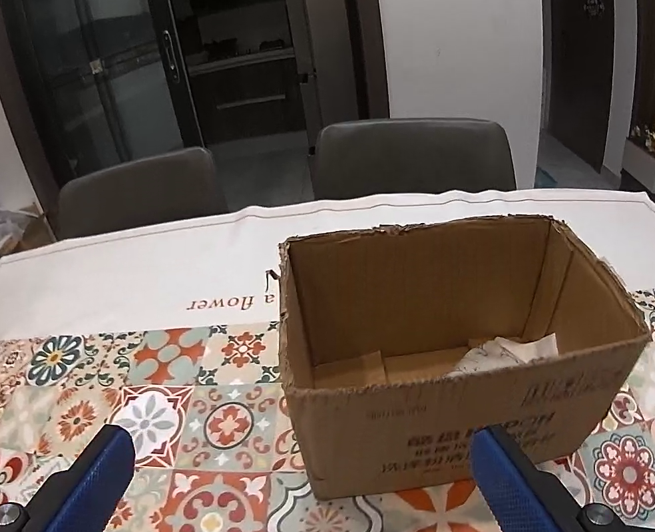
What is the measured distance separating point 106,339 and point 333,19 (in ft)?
4.633

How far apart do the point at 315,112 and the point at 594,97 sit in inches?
90.40

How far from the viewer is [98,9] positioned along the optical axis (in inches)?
48.02

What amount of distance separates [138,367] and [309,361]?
223mm

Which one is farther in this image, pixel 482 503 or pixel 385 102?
pixel 385 102

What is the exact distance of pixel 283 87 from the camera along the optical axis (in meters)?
3.256

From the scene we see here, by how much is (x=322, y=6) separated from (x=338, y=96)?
0.384 m

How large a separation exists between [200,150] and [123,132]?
1109mm

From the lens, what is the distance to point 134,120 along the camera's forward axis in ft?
5.015

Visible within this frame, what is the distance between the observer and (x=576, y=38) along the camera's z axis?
246.7 cm

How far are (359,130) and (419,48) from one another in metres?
0.788

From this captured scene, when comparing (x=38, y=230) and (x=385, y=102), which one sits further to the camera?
(x=38, y=230)

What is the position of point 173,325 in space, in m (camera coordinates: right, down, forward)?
(-0.196, 0.073, 0.492)

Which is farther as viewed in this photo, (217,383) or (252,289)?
(252,289)

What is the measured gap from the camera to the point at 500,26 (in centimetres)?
118.8

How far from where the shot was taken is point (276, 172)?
279.8 centimetres

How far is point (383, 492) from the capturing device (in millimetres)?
286

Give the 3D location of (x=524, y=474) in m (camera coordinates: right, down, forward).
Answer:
(0.048, 0.047, 0.079)

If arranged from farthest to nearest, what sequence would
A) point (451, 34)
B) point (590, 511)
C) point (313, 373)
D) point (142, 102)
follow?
point (142, 102) → point (451, 34) → point (313, 373) → point (590, 511)

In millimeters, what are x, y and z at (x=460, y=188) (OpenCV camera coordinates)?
(250, -148, 734)

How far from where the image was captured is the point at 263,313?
1.615ft

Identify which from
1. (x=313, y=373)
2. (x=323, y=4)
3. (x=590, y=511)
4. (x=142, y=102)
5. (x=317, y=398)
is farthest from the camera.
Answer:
(x=142, y=102)

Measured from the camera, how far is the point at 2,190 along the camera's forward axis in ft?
4.994
